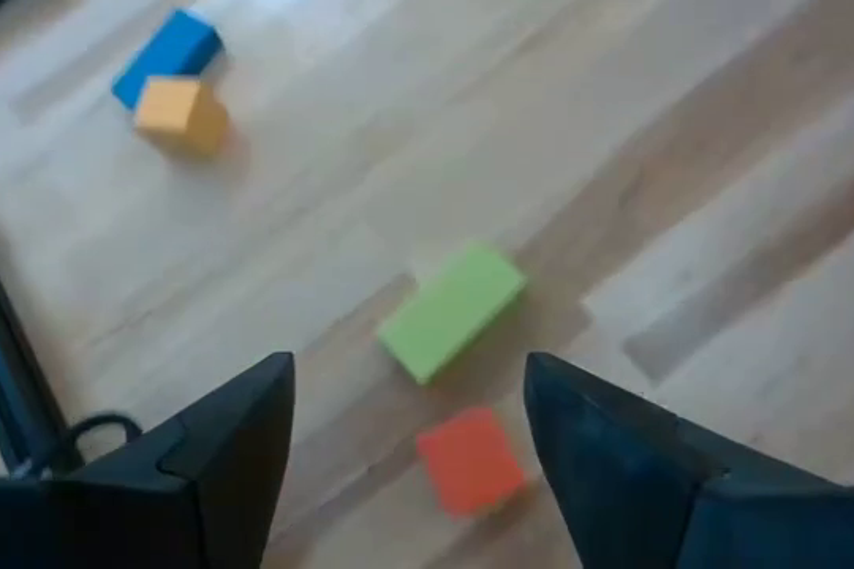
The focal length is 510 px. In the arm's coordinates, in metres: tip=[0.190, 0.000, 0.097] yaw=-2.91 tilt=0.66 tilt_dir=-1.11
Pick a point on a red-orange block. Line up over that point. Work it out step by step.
Red-orange block: at (472, 460)
Where the gripper would land: (440, 409)
Gap right in the image ~ 0.011 m
Gap up in the image ~ -0.020 m
Image right, in the arm's axes = (cos(yaw), sin(yaw)) = (cos(-2.91), sin(-2.91)) = (-0.973, -0.230)
Image up, in the arm's axes = (-sin(yaw), cos(yaw)) = (0.230, -0.973)
Move = gap right * image right + gap up * image up = 0.011 * (-0.973, -0.230) + (-0.020) * (0.230, -0.973) = (-0.015, 0.017) m
Goal = tip + move = (0.190, 0.000) + (-0.015, 0.017) = (0.175, 0.017) m
Length of the move = sqrt((-0.015)**2 + 0.017**2) = 0.023 m
Lined up already (within 0.02 m)? 0.023 >= 0.02, so no
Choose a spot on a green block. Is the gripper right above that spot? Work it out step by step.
Green block: at (453, 310)
Where the gripper would land: (440, 409)
Gap right in the image ~ 0.007 m
Gap up in the image ~ 0.038 m
Image right, in the arm's axes = (cos(yaw), sin(yaw)) = (cos(-2.91), sin(-2.91)) = (-0.973, -0.230)
Image up, in the arm's axes = (-sin(yaw), cos(yaw)) = (0.230, -0.973)
Move = gap right * image right + gap up * image up = 0.007 * (-0.973, -0.230) + 0.038 * (0.230, -0.973) = (0.002, -0.039) m
Goal = tip + move = (0.190, 0.000) + (0.002, -0.039) = (0.192, -0.039) m
Length of the move = sqrt(0.002**2 + (-0.039)**2) = 0.039 m
Lined up (within 0.02 m)? 0.039 >= 0.02, so no
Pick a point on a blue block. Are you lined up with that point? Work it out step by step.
Blue block: at (168, 62)
Where the gripper would land: (440, 409)
Gap right in the image ~ -0.135 m
Gap up in the image ~ 0.181 m
Image right, in the arm's axes = (cos(yaw), sin(yaw)) = (cos(-2.91), sin(-2.91)) = (-0.973, -0.230)
Image up, in the arm's axes = (-sin(yaw), cos(yaw)) = (0.230, -0.973)
Move = gap right * image right + gap up * image up = -0.135 * (-0.973, -0.230) + 0.181 * (0.230, -0.973) = (0.173, -0.145) m
Goal = tip + move = (0.190, 0.000) + (0.173, -0.145) = (0.363, -0.145) m
Length of the move = sqrt(0.173**2 + (-0.145)**2) = 0.226 m
Lined up (within 0.02 m)? 0.226 >= 0.02, so no
